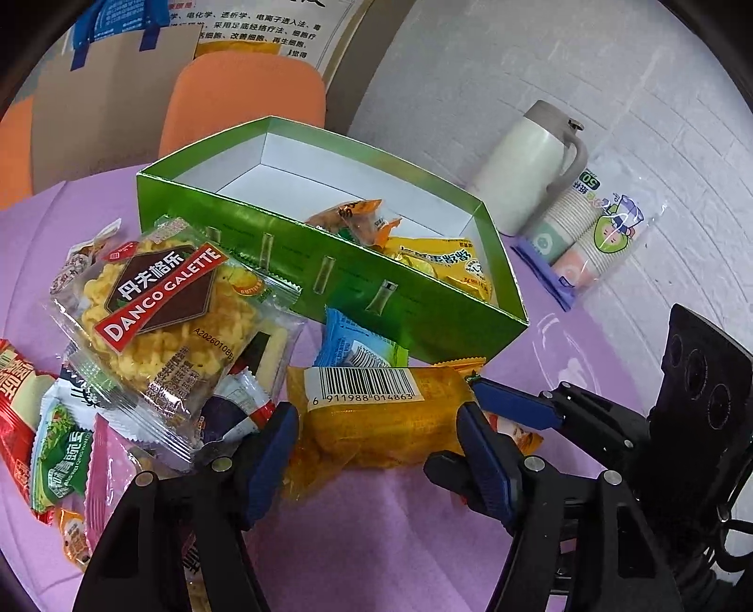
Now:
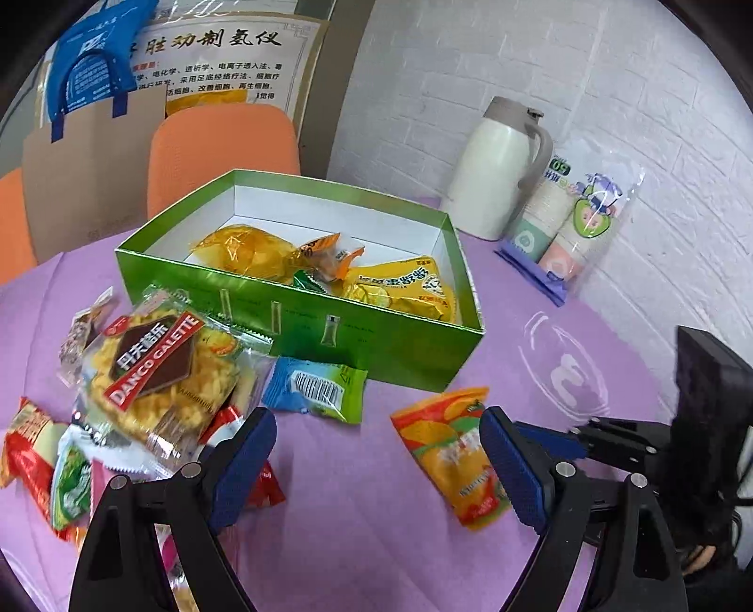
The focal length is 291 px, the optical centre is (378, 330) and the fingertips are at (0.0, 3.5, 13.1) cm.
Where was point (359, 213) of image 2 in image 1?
[395, 184]
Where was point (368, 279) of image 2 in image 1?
[411, 252]
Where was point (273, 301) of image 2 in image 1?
[327, 256]
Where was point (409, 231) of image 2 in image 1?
[441, 212]
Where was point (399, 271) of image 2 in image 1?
[441, 249]
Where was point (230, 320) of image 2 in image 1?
[262, 265]
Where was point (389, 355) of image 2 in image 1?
[435, 334]
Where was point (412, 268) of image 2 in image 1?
[455, 248]
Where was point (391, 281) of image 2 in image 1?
[434, 257]
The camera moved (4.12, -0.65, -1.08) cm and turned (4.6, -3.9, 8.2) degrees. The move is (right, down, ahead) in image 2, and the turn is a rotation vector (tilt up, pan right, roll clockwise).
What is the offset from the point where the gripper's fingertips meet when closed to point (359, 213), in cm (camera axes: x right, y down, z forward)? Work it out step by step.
In image 1: (395, 184)
Lens distortion: small
Corrected for the turn = (395, 184) rotated by (-4.6, 3.9, -8.2) degrees = (395, 209)
Shift in x = 395 - 359 = 36 px
Pixels from centre = 395 - 378 = 17 px
Depth = (focal length * move right - pixels from centre * move ahead) / shift = (291 * 4.12 - 17 * (-1.08)) / 36 = (1198.92 - (-18.36)) / 36 = 1217.28 / 36 = 33.8 cm
Right of the camera: about -2.3 cm
Down from the camera: about -14.5 cm
Offset = (right, down, depth) - fingertips = (-2.3, -14.5, 33.8) - (0.0, 3.5, 13.1) = (-2.3, -18.0, 20.7) cm
Between the fingers? no
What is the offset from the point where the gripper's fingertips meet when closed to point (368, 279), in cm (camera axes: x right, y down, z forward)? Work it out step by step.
In image 1: (411, 252)
Lens distortion: small
Corrected for the turn = (411, 252) rotated by (-4.6, 3.9, -8.2) degrees = (421, 271)
Shift in x = 421 - 368 = 53 px
Pixels from centre = 421 - 378 = 43 px
Depth = (focal length * move right - pixels from centre * move ahead) / shift = (291 * 4.12 - 43 * (-1.08)) / 53 = (1198.92 - (-46.44)) / 53 = 1245.36 / 53 = 23.5 cm
Right of the camera = (x - centre x) * depth / focal length = (368 - 378) * 23.5 / 291 = -0.8 cm
Down from the camera = (y - centre y) * depth / focal length = (279 - 330) * 23.5 / 291 = -4.1 cm
Offset = (right, down, depth) - fingertips = (-0.8, -4.1, 23.5) - (0.0, 3.5, 13.1) = (-0.8, -7.6, 10.4) cm
Between the fingers? no
